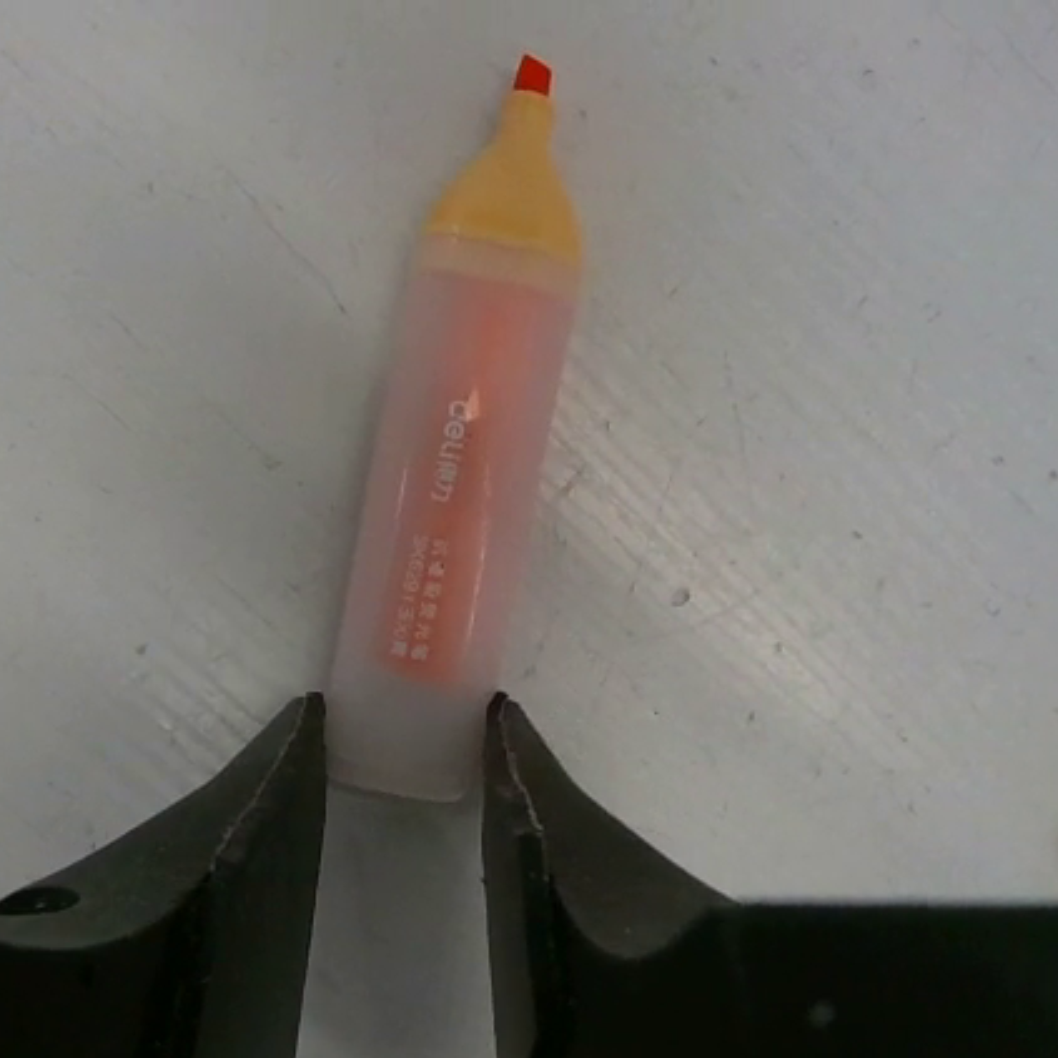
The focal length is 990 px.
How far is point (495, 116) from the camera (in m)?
0.141
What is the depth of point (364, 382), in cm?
14.5
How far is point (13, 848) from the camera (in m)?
0.152
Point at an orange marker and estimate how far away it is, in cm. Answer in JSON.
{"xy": [487, 312], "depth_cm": 13.2}
